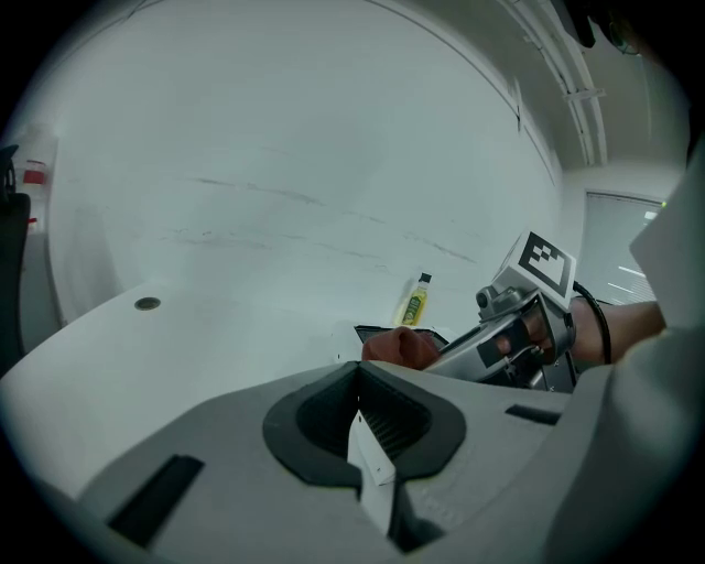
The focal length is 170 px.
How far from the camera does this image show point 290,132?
1.086 feet

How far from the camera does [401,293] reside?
1.865ft

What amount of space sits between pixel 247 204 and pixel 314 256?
0.222 metres

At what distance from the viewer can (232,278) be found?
393 mm

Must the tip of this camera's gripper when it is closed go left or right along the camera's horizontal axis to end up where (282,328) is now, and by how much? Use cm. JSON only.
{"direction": "left", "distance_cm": 17.9}

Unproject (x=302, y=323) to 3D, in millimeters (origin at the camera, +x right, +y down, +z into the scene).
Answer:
(-136, 113, 425)

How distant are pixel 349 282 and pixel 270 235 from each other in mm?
258

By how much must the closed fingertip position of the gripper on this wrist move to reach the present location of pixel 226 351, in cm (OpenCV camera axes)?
(-24.1, 7.7, 13.9)

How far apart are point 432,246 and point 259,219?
1.804 ft

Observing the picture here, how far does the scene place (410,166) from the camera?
0.449 metres

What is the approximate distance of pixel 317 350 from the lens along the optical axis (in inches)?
13.41

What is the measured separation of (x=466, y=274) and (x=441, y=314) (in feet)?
0.691

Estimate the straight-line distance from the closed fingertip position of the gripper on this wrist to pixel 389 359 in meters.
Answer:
0.027

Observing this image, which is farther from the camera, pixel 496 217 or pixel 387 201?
pixel 496 217

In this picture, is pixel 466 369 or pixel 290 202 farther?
pixel 290 202

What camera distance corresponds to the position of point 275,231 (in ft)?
1.303

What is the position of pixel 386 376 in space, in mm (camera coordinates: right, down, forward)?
(19, 56, 88)

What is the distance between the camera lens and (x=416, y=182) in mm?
471

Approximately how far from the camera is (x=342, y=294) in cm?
50.1

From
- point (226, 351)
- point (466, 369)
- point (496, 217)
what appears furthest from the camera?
point (496, 217)

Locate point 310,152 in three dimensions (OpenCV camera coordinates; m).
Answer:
(-0.113, -0.334, 0.362)

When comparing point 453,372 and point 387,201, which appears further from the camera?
point 387,201

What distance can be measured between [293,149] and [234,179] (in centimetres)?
16.9

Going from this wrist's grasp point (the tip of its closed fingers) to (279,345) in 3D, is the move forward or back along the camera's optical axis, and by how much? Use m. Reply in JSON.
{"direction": "forward", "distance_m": 0.209}

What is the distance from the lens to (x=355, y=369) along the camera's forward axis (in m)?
0.101

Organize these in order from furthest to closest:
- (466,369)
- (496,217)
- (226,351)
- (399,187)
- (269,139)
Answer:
(496,217) → (399,187) → (269,139) → (226,351) → (466,369)

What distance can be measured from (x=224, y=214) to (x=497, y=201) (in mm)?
1076
